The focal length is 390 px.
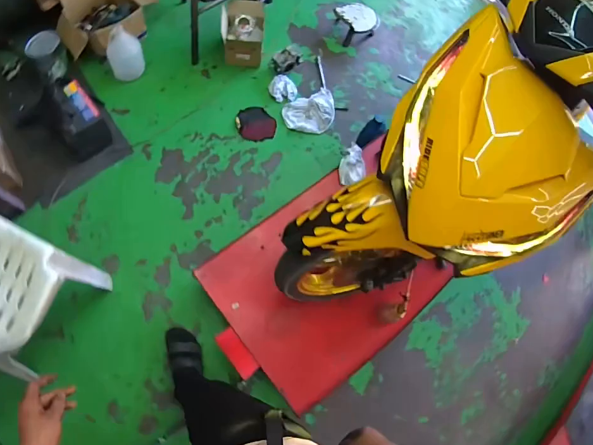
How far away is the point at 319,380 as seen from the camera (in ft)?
4.059

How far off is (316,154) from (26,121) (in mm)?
1269

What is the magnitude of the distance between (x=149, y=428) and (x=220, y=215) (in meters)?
0.814

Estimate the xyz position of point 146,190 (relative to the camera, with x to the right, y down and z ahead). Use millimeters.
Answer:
(-572, -127, 1416)

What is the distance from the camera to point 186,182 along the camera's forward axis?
1.464 metres

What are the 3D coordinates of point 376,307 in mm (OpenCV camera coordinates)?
(279, 276, 1278)

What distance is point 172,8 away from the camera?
163.8cm

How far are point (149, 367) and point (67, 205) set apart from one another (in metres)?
0.723

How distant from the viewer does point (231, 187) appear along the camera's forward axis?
147.8 cm

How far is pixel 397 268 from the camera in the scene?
1007 millimetres

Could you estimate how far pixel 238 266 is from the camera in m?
1.239

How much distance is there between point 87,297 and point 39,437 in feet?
3.273

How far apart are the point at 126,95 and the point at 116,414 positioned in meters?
1.313

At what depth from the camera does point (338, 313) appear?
1247 mm

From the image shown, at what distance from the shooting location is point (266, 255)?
4.139ft

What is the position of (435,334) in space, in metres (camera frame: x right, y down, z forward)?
(0.586, 0.434, 1.474)

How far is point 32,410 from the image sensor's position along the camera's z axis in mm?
392
